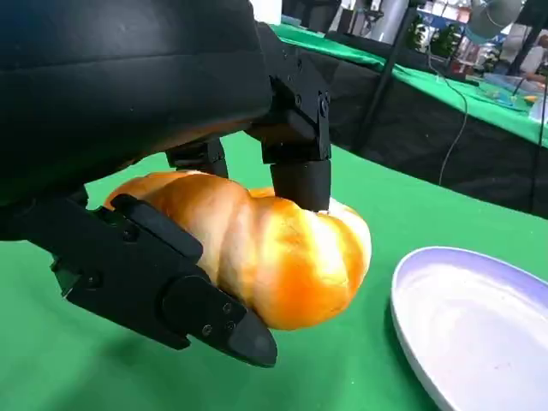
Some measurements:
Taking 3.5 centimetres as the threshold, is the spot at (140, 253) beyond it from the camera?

Yes

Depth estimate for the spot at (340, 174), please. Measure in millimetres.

The depth is 461 millimetres.

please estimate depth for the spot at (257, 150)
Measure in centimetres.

46.7 centimetres, roughly.

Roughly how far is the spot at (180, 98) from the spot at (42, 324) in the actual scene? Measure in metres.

roughly 0.177 metres

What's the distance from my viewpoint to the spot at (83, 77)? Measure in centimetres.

That's 5.6 centimetres.

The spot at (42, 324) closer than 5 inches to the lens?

No

